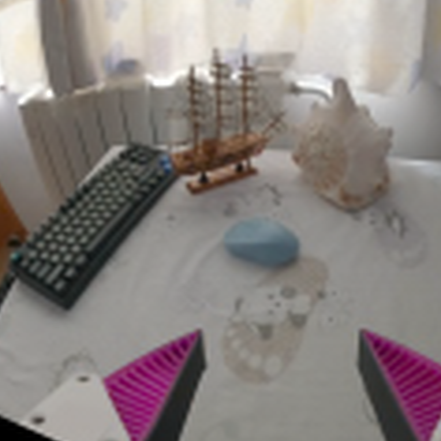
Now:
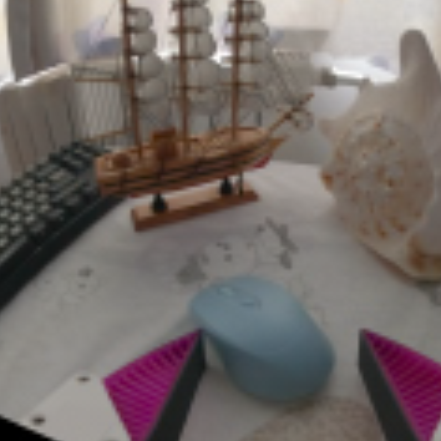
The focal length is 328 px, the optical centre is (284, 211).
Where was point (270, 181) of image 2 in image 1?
[264, 162]
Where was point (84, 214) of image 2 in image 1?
[161, 188]
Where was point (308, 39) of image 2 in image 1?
[280, 60]
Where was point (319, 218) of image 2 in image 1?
[293, 180]
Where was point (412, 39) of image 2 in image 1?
[339, 84]
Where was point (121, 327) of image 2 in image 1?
[200, 239]
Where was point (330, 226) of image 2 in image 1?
[299, 184]
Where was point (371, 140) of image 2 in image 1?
[317, 138]
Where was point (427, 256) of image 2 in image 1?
[350, 196]
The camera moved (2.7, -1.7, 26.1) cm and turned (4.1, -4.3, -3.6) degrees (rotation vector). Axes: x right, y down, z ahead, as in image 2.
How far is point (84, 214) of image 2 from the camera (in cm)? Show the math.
In image 1: (161, 188)
Lens distortion: too large to triangulate
Depth ≈ 27.3 cm
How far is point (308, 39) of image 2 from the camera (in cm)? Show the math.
In image 1: (280, 60)
Lens distortion: too large to triangulate
Depth ≈ 52.0 cm
